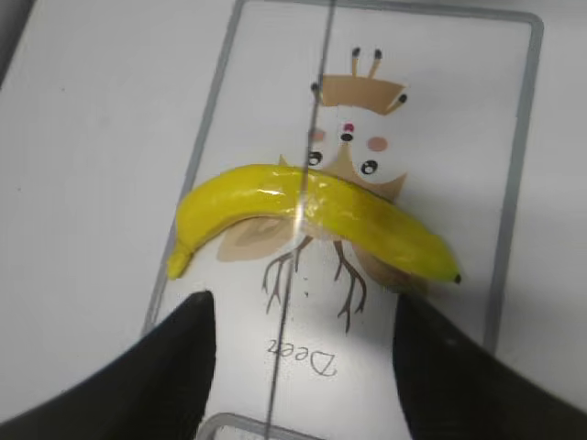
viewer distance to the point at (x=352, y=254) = 29 cm
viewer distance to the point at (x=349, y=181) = 29 cm
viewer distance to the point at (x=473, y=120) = 29 cm
